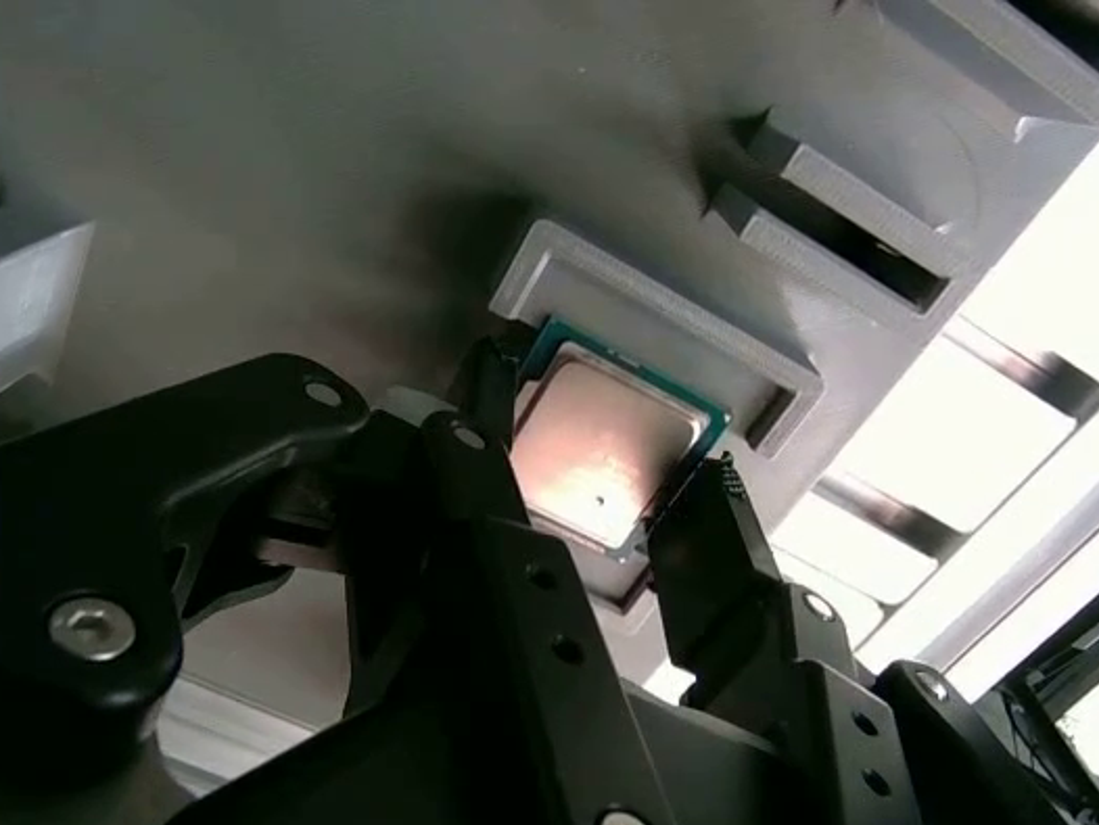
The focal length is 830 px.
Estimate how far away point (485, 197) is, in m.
0.140
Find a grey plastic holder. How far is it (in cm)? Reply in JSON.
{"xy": [563, 276], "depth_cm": 13.5}
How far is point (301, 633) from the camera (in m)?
0.189
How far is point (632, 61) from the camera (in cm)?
12.9
